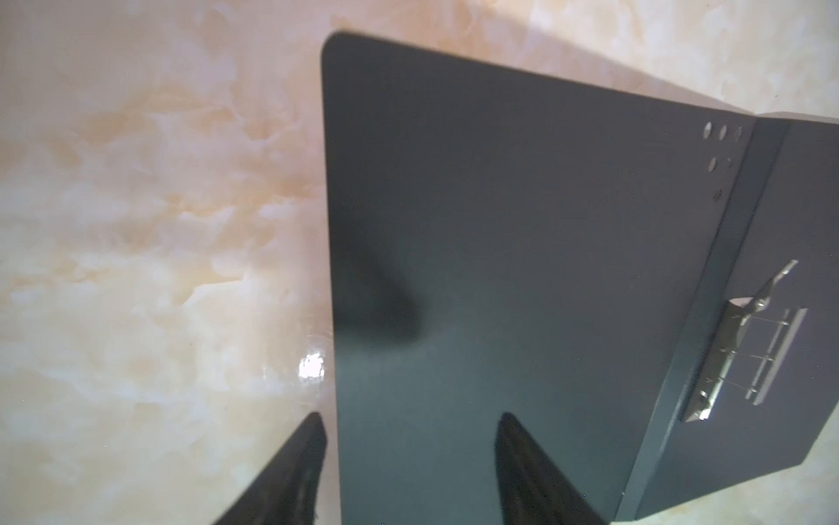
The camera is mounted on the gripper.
How far off is the metal clip from the hand's fingertips?
a) 179.4 centimetres b) 24.2 centimetres c) 47.2 centimetres d) 92.0 centimetres
Answer:
b
